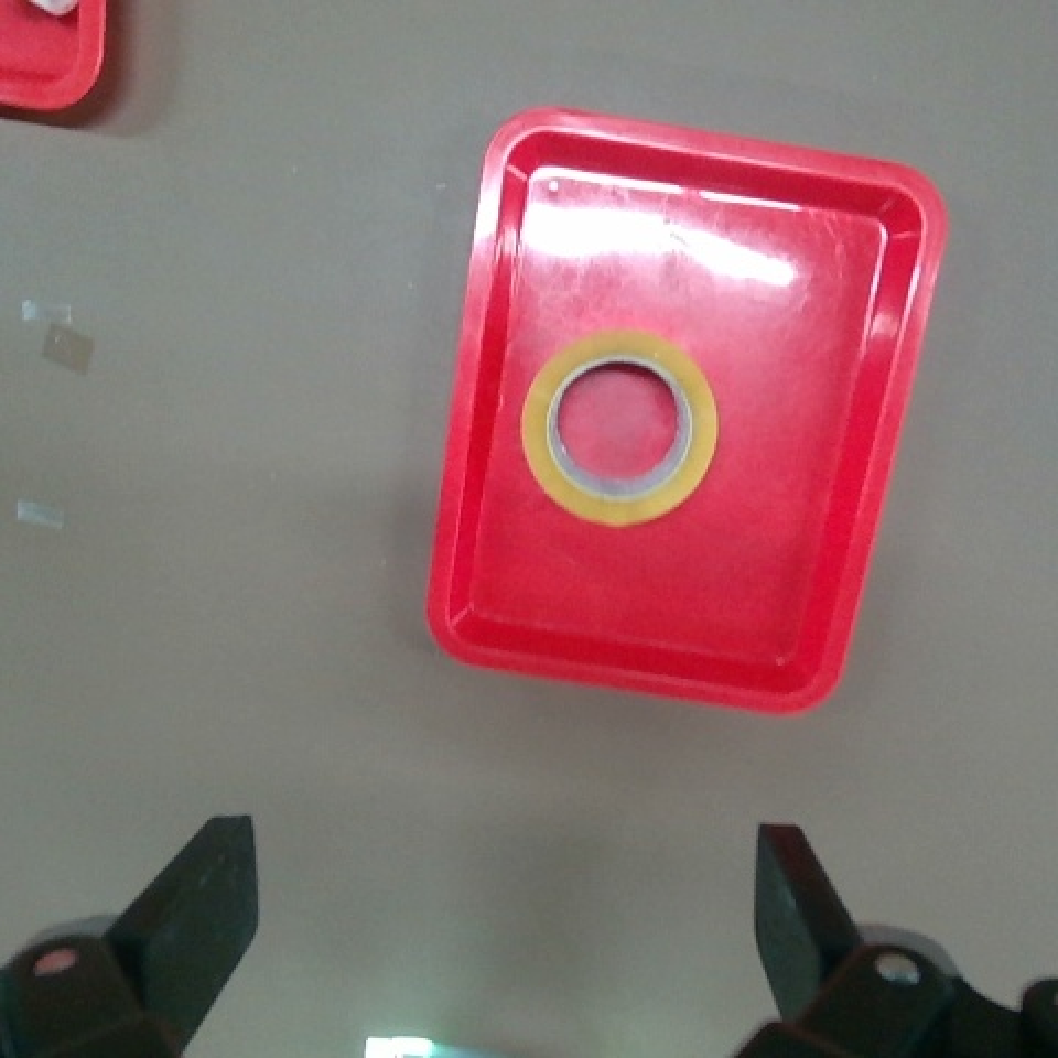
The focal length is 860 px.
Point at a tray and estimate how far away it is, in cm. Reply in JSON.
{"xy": [783, 576], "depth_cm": 55.3}
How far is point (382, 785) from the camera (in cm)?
59.4
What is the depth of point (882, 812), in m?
0.586
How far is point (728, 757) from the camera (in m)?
0.581
